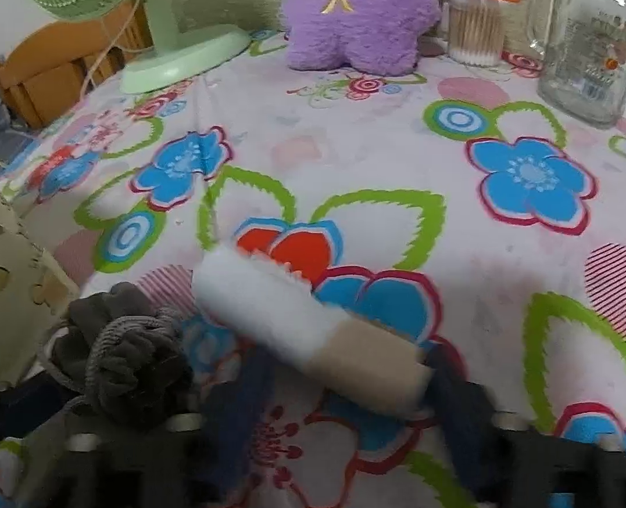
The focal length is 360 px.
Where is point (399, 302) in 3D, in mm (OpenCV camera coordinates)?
(34, 19, 137)

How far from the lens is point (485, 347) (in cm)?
11.9

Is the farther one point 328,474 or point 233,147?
point 233,147

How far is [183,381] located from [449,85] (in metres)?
0.270

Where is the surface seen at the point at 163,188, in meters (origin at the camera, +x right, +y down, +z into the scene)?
(-0.095, -0.041, 0.210)

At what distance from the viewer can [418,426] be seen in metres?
0.106

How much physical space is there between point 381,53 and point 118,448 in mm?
297

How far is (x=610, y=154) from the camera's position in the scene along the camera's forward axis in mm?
179

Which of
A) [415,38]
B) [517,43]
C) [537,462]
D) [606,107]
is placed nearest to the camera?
[537,462]

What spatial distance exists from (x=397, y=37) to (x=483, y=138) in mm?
120

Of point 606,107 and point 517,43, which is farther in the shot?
point 517,43

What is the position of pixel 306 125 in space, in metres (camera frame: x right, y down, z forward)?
(-0.006, -0.086, 0.230)

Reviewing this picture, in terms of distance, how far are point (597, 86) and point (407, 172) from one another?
171mm

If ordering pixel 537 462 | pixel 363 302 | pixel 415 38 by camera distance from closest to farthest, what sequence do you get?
1. pixel 537 462
2. pixel 363 302
3. pixel 415 38

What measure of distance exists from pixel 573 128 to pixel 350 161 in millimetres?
174

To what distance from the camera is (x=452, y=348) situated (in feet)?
0.398

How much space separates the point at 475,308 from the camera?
130mm

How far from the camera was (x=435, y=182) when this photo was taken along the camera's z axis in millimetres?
178

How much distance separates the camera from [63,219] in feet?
0.701

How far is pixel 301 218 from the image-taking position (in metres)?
0.174

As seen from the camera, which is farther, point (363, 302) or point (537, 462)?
point (363, 302)

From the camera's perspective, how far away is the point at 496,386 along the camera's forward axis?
10.9cm

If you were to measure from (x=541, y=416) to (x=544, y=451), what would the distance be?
0.052 metres
